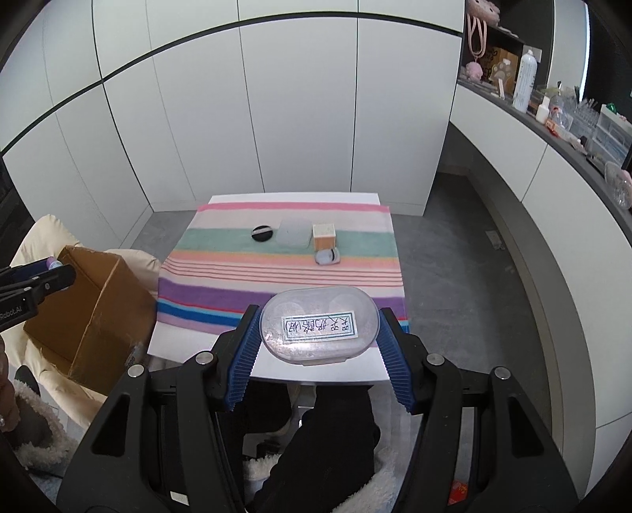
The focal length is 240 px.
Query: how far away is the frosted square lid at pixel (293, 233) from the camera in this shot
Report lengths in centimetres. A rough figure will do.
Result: Maybe 61 cm.
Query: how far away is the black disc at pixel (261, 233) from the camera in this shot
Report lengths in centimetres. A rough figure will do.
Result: Maybe 61 cm.
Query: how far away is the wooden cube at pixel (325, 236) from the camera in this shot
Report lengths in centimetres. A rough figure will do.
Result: Maybe 55 cm.
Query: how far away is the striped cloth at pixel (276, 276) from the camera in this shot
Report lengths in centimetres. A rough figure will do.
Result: Maybe 54 cm.
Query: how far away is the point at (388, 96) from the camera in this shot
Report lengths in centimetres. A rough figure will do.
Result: Maybe 85 cm.
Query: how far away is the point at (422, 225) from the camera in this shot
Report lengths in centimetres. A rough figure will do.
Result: Maybe 128 cm.
